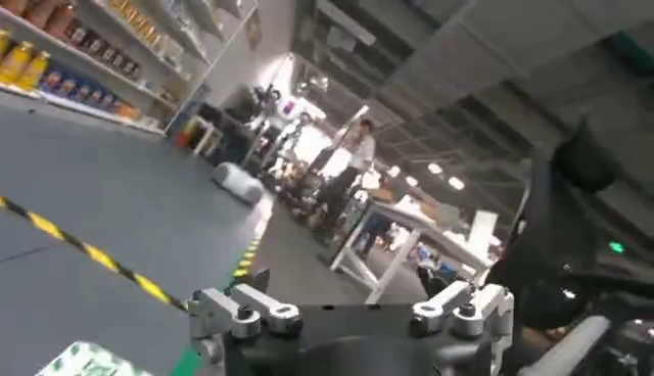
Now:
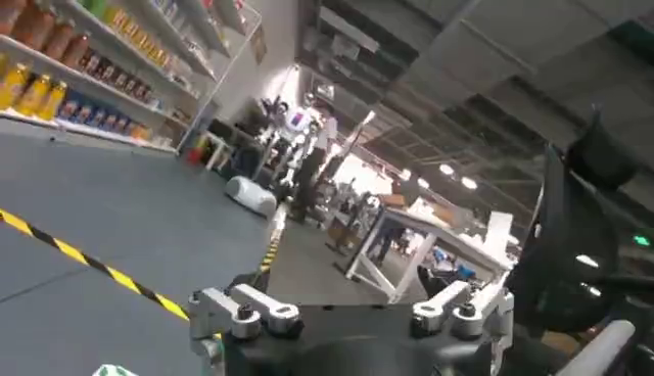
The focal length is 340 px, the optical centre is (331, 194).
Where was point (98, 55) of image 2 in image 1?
[84, 27]
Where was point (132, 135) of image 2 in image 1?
[118, 113]
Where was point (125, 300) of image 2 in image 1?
[100, 279]
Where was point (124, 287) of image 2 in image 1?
[100, 265]
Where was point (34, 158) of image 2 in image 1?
[11, 129]
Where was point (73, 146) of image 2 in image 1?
[54, 120]
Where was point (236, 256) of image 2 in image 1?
[220, 242]
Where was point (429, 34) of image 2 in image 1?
[425, 31]
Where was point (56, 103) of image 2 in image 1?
[37, 74]
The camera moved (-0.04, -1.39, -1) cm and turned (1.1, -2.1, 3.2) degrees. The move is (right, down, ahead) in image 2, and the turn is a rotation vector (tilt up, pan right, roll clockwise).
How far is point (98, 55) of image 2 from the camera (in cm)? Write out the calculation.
Match in image 1: (84, 27)
Lens distortion: small
Without the rotation = (84, 27) rotated by (-1.1, 2.1, -3.2) degrees = (96, 52)
Shift in y = 52 - 55 = -3 px, too small to triangulate
Depth by eye ≈ 198.7 cm
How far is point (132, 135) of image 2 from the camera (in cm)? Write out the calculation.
Match in image 1: (118, 113)
Lens distortion: small
Without the rotation = (118, 113) rotated by (-1.1, 2.1, -3.2) degrees = (132, 133)
Shift in y = 133 - 135 = -2 px, too small to triangulate
Depth by eye ≈ 297.0 cm
